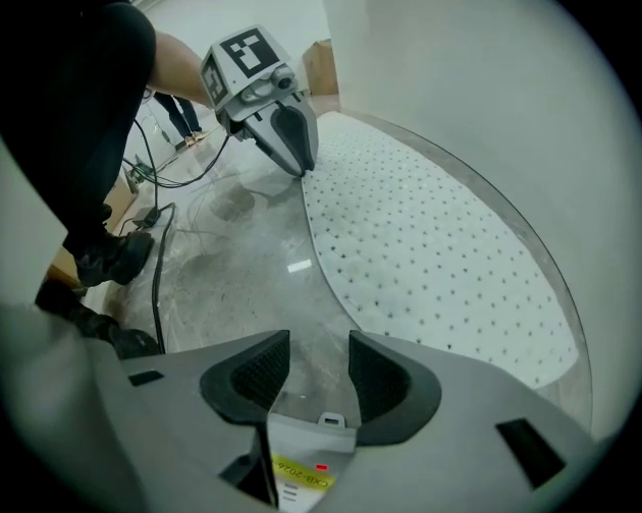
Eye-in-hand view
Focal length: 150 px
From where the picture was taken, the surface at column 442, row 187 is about 147 millimeters away.
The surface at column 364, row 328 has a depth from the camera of 110 millimeters.
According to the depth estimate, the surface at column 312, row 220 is 171 millimeters from the camera.
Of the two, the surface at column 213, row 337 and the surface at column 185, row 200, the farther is the surface at column 185, row 200.
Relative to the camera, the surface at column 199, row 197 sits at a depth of 278 millimeters.
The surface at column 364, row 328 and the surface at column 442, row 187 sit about 181 millimeters from each other.
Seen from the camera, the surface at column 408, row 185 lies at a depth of 165 millimeters.
